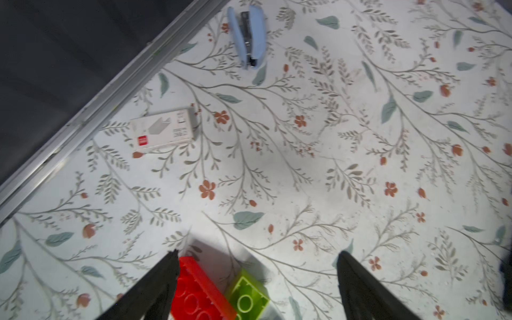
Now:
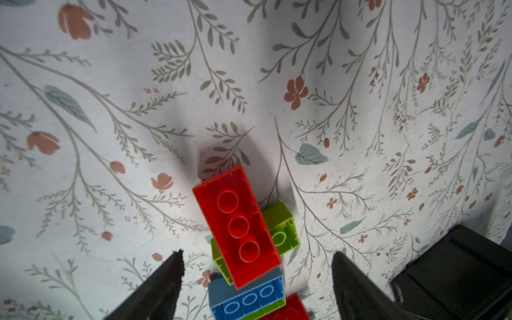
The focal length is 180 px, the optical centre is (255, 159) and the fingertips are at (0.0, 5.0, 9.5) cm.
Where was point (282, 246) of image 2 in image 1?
[252, 311]
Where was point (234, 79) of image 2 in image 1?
[166, 207]
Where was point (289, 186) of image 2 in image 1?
[244, 251]
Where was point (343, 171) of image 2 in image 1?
[286, 213]
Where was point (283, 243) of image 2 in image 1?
[253, 307]
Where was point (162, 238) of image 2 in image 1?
out of view
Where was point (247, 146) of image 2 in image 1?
[194, 240]
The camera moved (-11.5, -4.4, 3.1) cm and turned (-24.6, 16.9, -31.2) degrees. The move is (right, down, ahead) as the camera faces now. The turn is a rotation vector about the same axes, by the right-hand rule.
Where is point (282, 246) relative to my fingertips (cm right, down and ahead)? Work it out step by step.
Match in image 1: (252, 311)
Lens distortion: small
Corrected for the turn = (252, 311) rotated by (24.6, -16.9, 31.2) degrees = (153, 187)
Disparity in x = 153 − 282 = -129 px
Pixels from centre = 153 − 255 = -102 px
Depth = (focal length × move right − pixels from centre × move ahead) ÷ disparity = (180 × (-11.5) − (-102) × 3.1) ÷ (-129) = (-2070 − (-316.2)) ÷ (-129) = -1753.8 ÷ (-129) = 13.6 cm
Right of the camera ≈ 2.0 cm
Down from the camera ≈ 6.2 cm
From the fingertips = (right, down, depth) − fingertips = (2.0, 6.2, 13.6) − (0.0, 5.0, 9.5) = (2.0, 1.2, 4.1) cm
Is that point where the fingertips would close? no
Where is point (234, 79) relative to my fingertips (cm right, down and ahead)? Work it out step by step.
Match in image 1: (166, 207)
Lens distortion: small
Corrected for the turn = (166, 207) rotated by (24.6, -16.9, 31.2) degrees = (89, 47)
Disparity in x = 89 − 234 = -145 px
Pixels from centre = 89 − 255 = -166 px
Depth = (focal length × move right − pixels from centre × move ahead) ÷ disparity = (180 × (-11.5) − (-166) × 3.1) ÷ (-145) = (-2070 − (-514.6)) ÷ (-145) = -1555.4 ÷ (-145) = 10.7 cm
Right of the camera ≈ -1.3 cm
Down from the camera ≈ -4.5 cm
From the fingertips = (right, down, depth) − fingertips = (-1.3, -4.5, 10.7) − (0.0, 5.0, 9.5) = (-1.3, -9.5, 1.2) cm
Is that point where the fingertips would close? no
